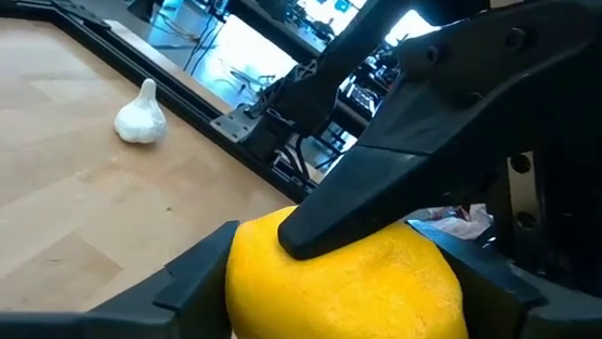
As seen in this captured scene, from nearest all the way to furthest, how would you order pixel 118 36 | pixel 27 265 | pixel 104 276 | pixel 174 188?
pixel 27 265 → pixel 104 276 → pixel 174 188 → pixel 118 36

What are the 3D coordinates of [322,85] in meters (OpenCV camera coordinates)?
(0.028, -0.113, 0.474)

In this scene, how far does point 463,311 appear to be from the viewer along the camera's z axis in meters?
0.074

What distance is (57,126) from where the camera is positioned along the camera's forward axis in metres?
0.347

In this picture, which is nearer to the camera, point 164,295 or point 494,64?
point 164,295

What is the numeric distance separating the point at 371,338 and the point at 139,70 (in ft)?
1.826

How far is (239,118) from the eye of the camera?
1.936 feet

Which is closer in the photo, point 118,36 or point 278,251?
point 278,251

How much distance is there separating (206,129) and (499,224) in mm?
459

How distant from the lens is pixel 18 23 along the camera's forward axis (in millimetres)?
451

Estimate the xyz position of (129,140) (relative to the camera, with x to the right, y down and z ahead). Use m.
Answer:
(-0.194, -0.033, 0.390)

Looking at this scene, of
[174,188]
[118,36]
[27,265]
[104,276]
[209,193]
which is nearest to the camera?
[27,265]

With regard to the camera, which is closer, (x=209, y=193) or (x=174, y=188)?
(x=174, y=188)

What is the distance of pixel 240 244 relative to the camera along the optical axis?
0.085 meters

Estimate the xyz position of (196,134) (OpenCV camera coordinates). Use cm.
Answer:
(-15.5, -5.1, 51.7)

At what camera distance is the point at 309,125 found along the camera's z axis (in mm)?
512

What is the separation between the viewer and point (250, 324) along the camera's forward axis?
75 mm

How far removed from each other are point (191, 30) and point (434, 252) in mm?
4214

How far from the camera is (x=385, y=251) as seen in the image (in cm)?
7.7

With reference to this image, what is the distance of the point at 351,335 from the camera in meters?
0.066

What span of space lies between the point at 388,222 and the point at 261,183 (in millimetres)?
448

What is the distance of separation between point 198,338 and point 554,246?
4.42 inches

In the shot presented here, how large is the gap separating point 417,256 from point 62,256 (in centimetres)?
26.3
